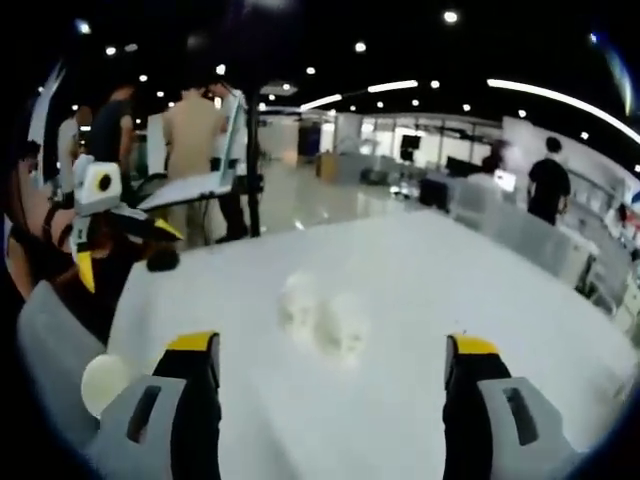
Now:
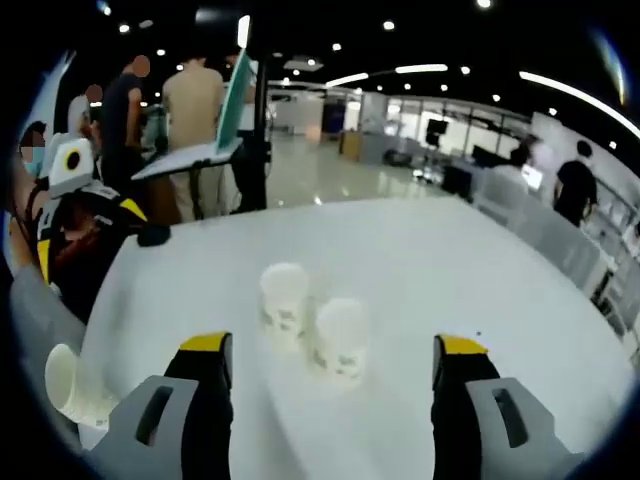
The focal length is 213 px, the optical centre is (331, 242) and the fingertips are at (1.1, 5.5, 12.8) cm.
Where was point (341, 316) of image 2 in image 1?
[341, 324]
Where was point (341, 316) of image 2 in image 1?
[341, 324]
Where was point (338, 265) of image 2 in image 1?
[334, 279]
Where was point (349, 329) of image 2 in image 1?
[349, 335]
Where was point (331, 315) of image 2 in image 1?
[333, 324]
